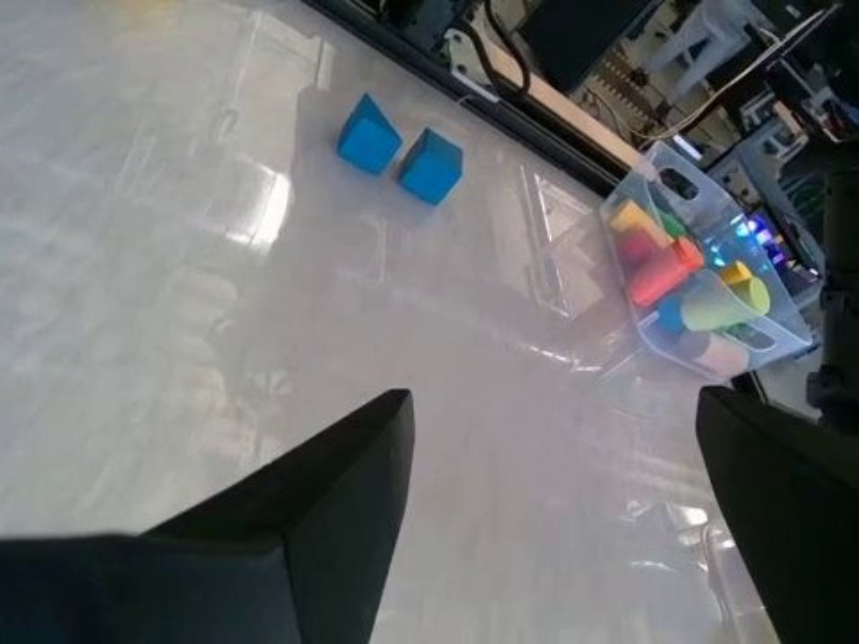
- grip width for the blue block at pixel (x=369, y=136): 32 millimeters
